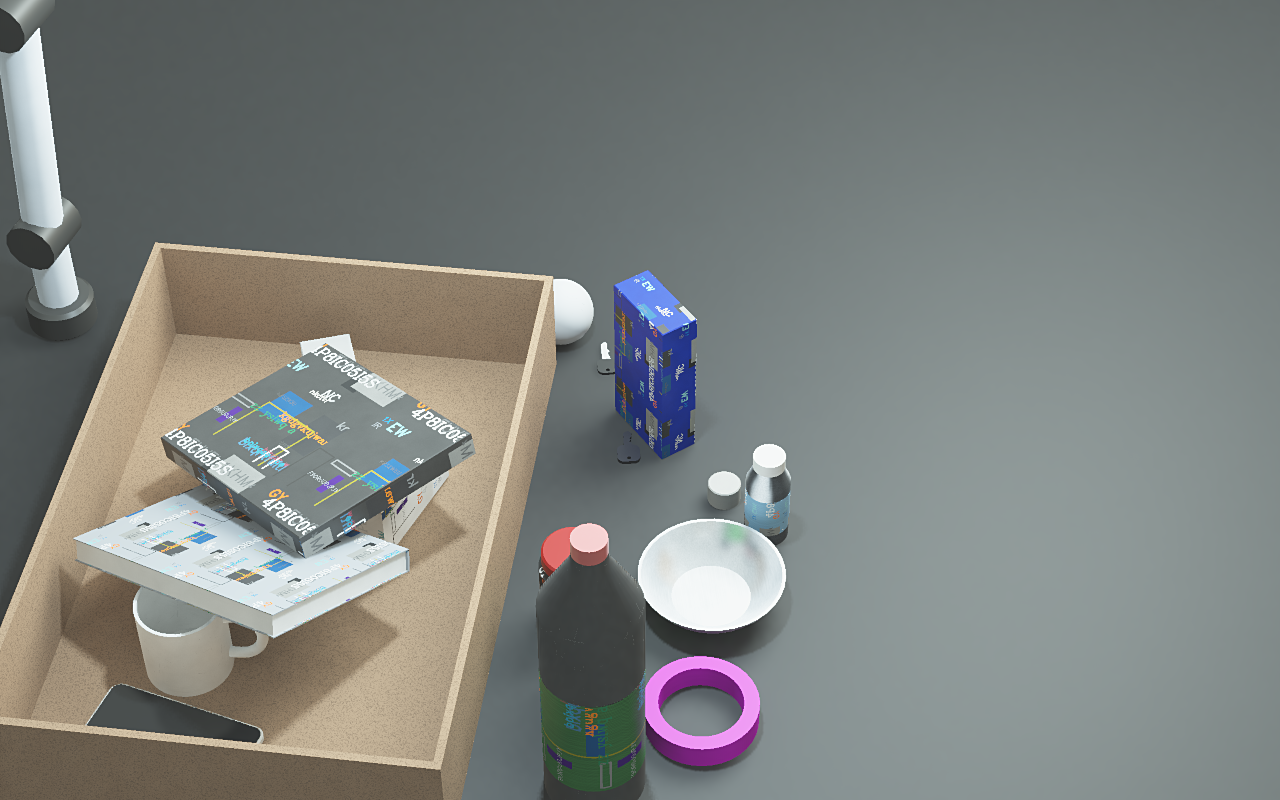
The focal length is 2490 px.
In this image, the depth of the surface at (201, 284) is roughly 2.50 m.
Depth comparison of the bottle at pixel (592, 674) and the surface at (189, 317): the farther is the surface at (189, 317).
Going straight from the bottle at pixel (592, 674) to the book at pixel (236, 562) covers 0.37 m.
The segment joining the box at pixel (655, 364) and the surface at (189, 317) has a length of 0.51 m.
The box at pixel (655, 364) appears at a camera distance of 2.35 m.
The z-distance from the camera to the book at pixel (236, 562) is 2.18 m.
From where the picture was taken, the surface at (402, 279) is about 2.46 m away.
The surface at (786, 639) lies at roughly 2.27 m from the camera.
